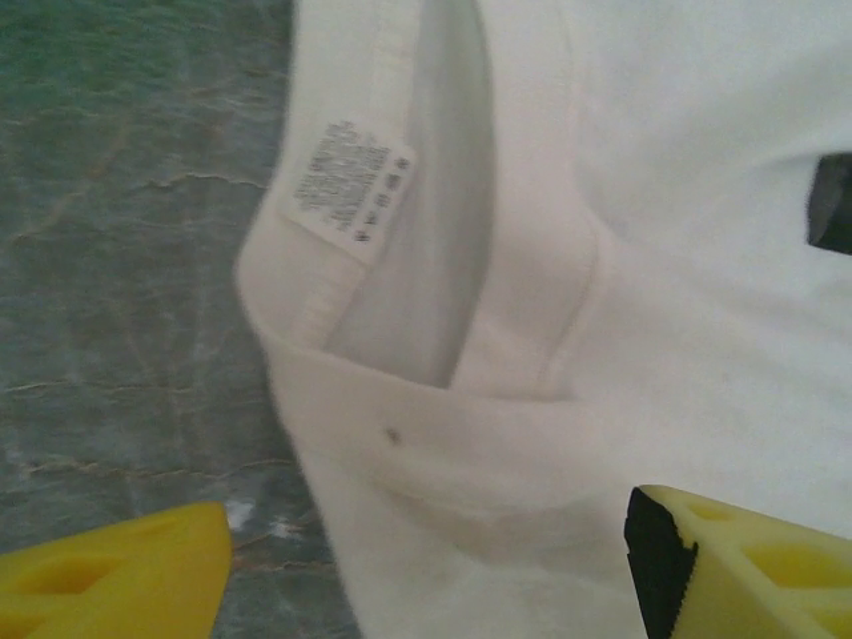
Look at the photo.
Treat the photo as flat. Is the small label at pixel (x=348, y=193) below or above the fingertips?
Above.

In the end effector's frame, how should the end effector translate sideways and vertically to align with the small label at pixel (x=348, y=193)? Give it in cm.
Left: 2.0 cm and up: 4.4 cm.

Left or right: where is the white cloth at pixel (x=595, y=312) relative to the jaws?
Right.

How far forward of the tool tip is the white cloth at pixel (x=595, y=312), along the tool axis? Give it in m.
0.052 m.

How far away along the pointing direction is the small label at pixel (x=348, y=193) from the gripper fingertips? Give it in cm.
6.0 cm.

